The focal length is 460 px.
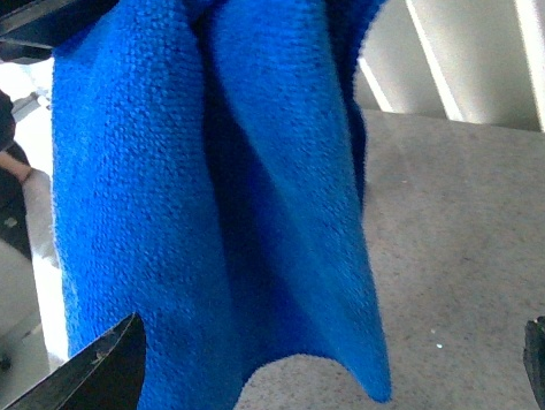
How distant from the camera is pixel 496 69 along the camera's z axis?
55.9 cm

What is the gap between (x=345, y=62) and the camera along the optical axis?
116 mm

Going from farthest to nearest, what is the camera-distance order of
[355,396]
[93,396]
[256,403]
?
1. [256,403]
2. [355,396]
3. [93,396]

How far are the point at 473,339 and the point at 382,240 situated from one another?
0.182 metres

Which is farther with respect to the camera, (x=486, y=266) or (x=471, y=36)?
(x=471, y=36)

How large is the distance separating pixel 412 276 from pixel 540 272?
12.4 centimetres

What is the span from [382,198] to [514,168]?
0.164 metres

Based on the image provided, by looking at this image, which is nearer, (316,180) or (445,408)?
(316,180)

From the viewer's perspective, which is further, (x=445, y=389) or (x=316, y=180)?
(x=445, y=389)

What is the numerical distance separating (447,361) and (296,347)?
0.797ft

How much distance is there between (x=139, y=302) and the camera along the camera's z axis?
5.43 inches

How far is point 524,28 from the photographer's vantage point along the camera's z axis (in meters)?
0.475

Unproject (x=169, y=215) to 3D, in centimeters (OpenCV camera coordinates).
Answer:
(-2.9, 0.3, 13.2)

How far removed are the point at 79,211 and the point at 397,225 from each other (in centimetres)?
46.9

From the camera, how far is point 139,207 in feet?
0.429

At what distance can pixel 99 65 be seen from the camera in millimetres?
129

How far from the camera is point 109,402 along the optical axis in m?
0.083

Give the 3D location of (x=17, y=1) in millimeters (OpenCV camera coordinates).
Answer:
(-81, -64, 150)

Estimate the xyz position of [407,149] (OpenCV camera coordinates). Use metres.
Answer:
(0.198, -0.081, 0.668)

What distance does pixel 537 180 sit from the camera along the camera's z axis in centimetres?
49.3

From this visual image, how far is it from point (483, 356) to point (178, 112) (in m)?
0.356

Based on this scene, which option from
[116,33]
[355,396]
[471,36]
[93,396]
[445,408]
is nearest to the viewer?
[93,396]

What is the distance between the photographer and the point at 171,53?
11.7 centimetres
